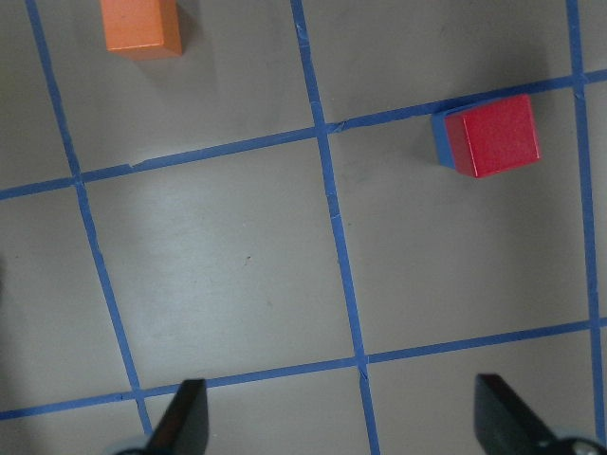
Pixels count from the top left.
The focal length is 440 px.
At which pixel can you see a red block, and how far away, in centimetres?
<494, 136>, 32.0 centimeters

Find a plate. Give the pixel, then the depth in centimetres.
Not visible

